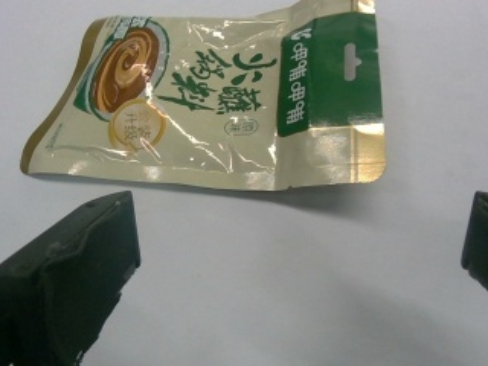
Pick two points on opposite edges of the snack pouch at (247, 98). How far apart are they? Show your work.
Actual size ≈ 17.6 cm
Opposite edges: (51, 113), (380, 88)
Size in the image = sqrt((380 - 51)^2 + (113 - 88)^2) = 330 px
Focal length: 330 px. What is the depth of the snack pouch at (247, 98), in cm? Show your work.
Depth = focal length * actual size / size in the image = 330 * 17.6 / 330 = 17.6 cm
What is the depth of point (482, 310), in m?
0.136
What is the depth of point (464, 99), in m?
0.186
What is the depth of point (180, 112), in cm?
17.1
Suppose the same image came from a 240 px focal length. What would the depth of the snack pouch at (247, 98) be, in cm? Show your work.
Depth = focal length * actual size / size in the image = 240 * 17.6 / 330 = 12.8 cm
